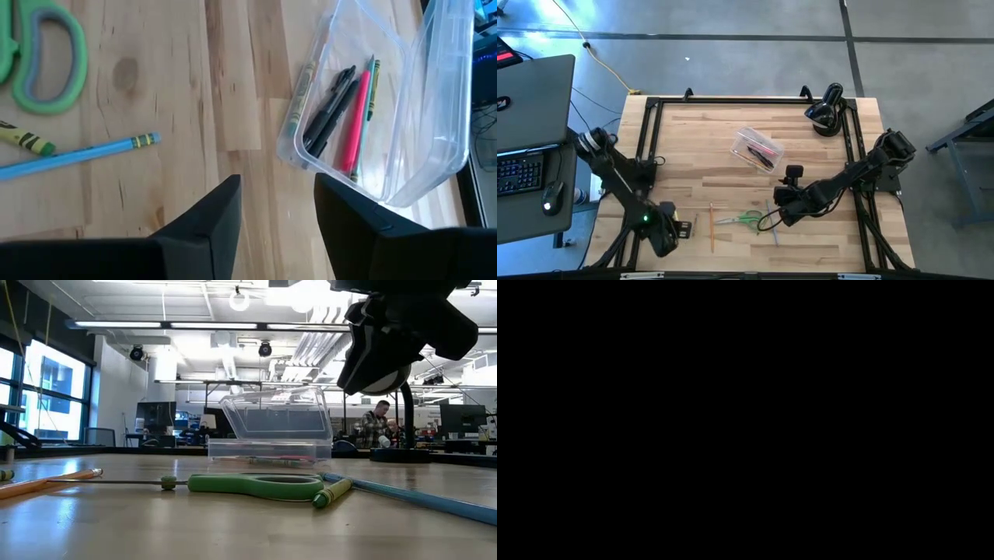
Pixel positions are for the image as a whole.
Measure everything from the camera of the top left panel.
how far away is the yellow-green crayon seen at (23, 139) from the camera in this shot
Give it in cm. 14.4
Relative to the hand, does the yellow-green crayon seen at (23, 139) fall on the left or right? left
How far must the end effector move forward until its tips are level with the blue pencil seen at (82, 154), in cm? 4.8
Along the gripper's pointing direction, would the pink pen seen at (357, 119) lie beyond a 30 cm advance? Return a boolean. false
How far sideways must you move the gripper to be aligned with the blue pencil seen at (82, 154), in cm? 11.9 to the left
